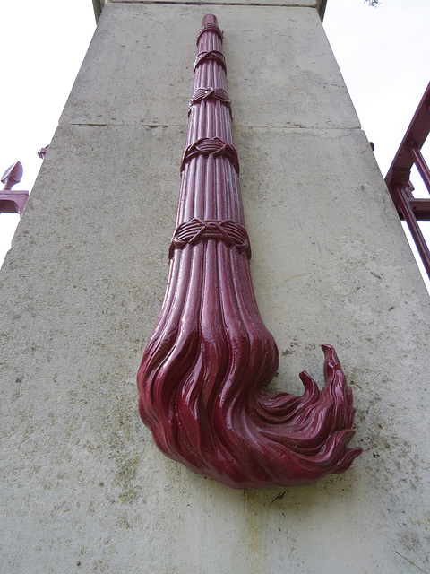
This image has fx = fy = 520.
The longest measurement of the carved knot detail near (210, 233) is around 7.3 inches.
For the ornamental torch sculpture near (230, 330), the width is 14.9 inches.
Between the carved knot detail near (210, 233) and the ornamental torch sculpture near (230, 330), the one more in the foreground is the ornamental torch sculpture.
